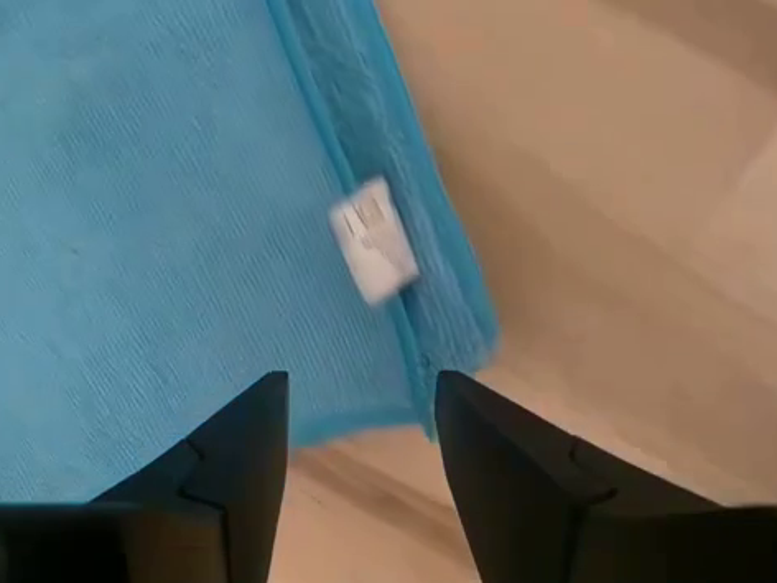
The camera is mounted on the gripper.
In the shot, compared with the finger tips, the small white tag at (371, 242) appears higher.
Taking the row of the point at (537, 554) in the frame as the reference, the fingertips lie above it.
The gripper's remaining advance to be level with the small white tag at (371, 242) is 3.6 centimetres.
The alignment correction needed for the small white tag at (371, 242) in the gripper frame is 0.1 centimetres right and 2.1 centimetres up.
